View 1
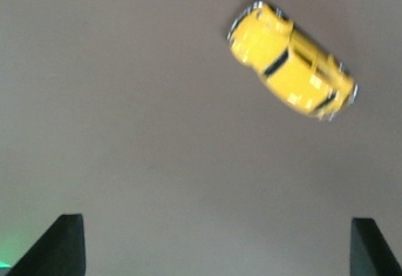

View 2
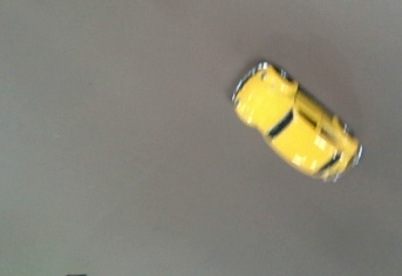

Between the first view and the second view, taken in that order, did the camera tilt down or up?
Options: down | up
up
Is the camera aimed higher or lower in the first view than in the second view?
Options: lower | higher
lower
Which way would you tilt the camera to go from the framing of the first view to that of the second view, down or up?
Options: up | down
up
